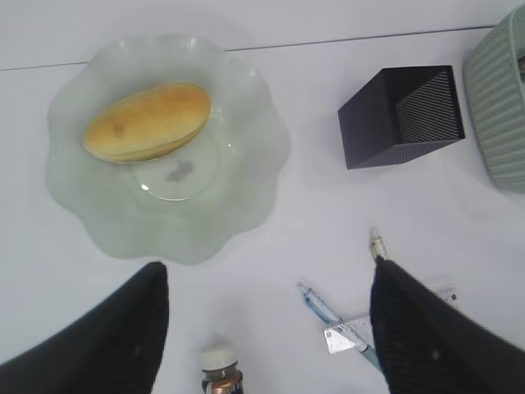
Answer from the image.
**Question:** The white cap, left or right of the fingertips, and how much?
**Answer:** 44 millimeters to the left

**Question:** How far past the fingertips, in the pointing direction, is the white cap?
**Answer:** 180 millimeters

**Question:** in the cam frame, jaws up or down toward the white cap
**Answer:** down

